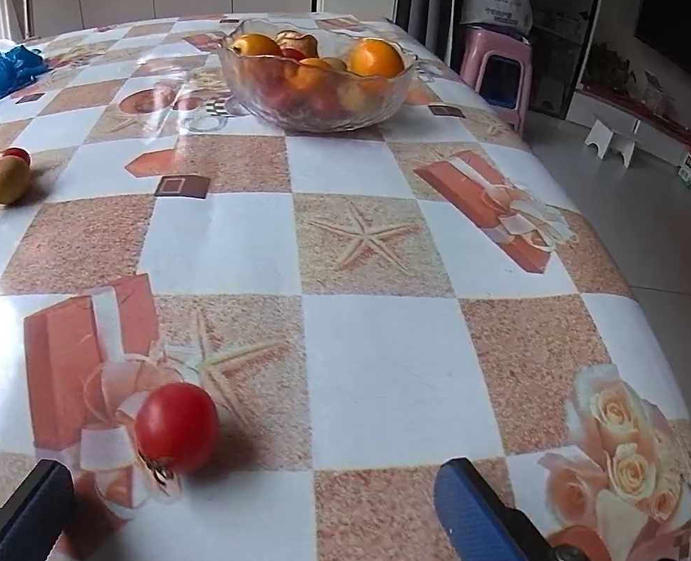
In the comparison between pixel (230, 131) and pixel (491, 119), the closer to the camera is pixel (230, 131).
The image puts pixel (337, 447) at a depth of 117 mm.
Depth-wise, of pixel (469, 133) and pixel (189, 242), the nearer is pixel (189, 242).
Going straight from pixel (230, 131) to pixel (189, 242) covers 107 mm.
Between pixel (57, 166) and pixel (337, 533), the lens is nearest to pixel (337, 533).
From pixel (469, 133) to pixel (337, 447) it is 237 mm.
